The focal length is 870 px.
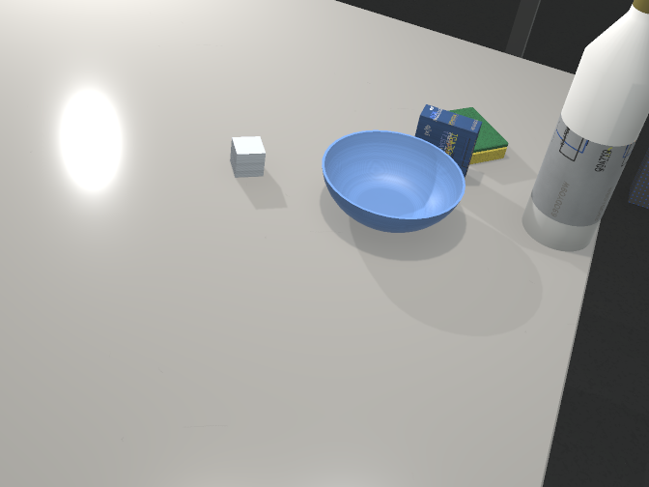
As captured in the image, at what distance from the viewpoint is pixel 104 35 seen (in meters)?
1.258

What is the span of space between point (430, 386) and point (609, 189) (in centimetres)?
32.9

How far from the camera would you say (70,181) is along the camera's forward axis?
1.003m

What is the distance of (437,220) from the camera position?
3.191 feet

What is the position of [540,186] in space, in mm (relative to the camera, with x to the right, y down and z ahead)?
(253, -67, 1011)

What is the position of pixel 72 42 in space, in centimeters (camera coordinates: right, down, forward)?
(-35.5, -28.3, 123.0)

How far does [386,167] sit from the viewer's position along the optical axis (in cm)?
108.0

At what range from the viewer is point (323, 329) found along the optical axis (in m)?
0.882

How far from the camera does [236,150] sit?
1033 millimetres

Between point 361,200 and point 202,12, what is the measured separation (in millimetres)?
494

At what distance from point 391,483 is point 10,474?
320mm

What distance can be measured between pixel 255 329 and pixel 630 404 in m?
1.375

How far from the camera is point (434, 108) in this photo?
107.6 cm

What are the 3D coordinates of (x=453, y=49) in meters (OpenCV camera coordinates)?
(0.205, -0.308, 1.374)

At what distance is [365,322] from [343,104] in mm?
414

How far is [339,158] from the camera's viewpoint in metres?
1.050

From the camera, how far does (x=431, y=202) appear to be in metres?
1.047
